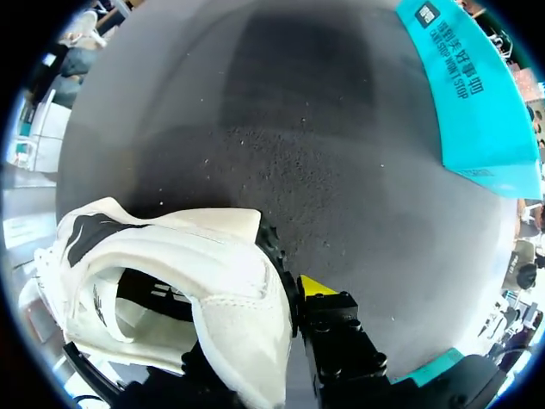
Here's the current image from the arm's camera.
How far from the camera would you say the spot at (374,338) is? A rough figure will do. The camera sees the spot at (374,338) at a depth of 16 centimetres.
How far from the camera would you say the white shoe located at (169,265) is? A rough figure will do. The camera sees the white shoe located at (169,265) at a depth of 6 centimetres.
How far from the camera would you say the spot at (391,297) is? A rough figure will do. The camera sees the spot at (391,297) at a depth of 15 centimetres.
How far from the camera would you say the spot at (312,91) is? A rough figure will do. The camera sees the spot at (312,91) at a depth of 14 centimetres.
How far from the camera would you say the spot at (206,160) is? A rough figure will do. The camera sees the spot at (206,160) at a depth of 15 centimetres.
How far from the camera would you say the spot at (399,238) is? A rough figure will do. The camera sees the spot at (399,238) at a depth of 15 centimetres.
